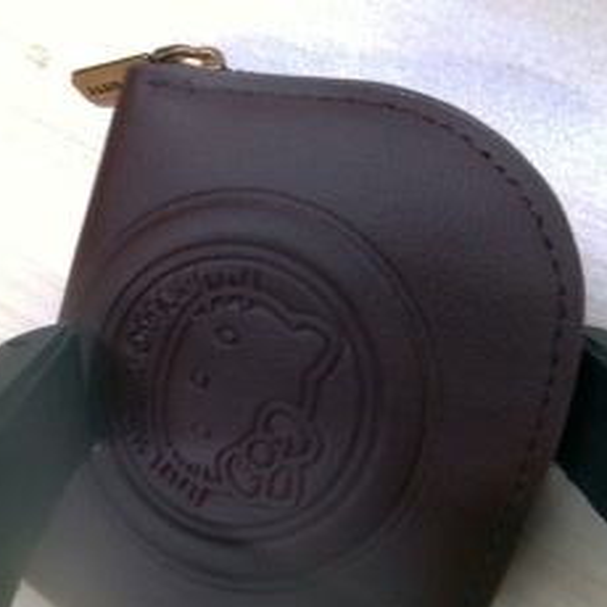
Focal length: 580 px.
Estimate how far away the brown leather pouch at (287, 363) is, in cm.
9.0
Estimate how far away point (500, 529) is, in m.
0.08
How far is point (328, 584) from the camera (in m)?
0.09
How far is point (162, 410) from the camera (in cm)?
9.7
